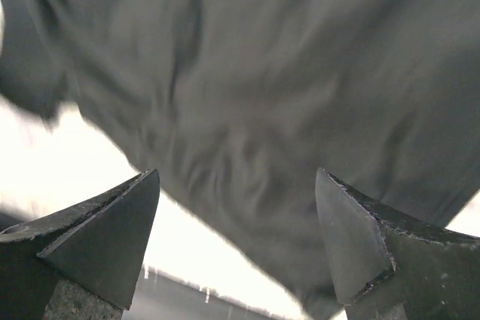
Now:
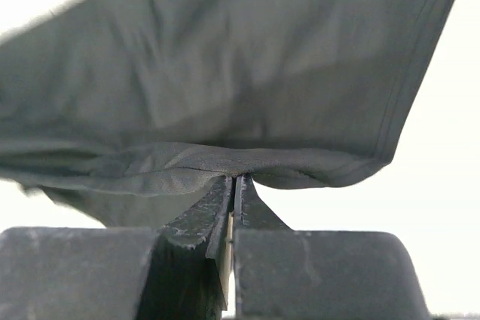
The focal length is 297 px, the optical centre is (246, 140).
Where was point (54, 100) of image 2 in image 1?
[109, 12]
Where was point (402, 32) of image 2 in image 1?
out of view
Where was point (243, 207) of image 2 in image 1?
on the gripper
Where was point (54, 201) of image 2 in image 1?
[86, 121]
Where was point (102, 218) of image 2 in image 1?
[126, 151]
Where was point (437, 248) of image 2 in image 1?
out of view
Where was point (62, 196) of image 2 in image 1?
[95, 118]
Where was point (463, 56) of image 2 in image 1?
out of view
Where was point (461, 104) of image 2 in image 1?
out of view
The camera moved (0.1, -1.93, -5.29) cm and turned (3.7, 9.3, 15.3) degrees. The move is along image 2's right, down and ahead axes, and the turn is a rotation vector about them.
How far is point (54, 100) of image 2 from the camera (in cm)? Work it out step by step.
Same point in image 1: (109, 12)
Lens distortion: small
Corrected for the turn = (109, 12) rotated by (-3.7, -9.3, -15.3) degrees = (20, 72)
Shift in x = 20 - 54 = -34 px
Pixels from centre = 20 - 246 = -226 px
Depth = (focal length × move right - pixels from centre × move ahead) / shift = (297 × 0.1 - (-226) × (-5.29)) / (-34) = (29.7 - 1195.54) / (-34) = -1165.84 / (-34) = 34.3 cm
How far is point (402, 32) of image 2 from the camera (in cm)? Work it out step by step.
Same point in image 1: out of view, so can't triangulate
Estimated depth ≈ 25.0 cm
